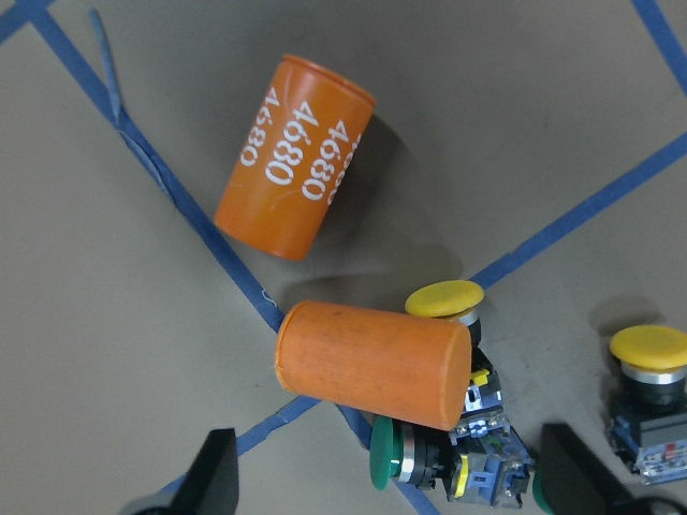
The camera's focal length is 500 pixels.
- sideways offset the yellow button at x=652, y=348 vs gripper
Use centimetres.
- Just about 14.1 centimetres right.
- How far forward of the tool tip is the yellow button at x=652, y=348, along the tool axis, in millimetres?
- Roughly 93 millimetres ahead of the tips.
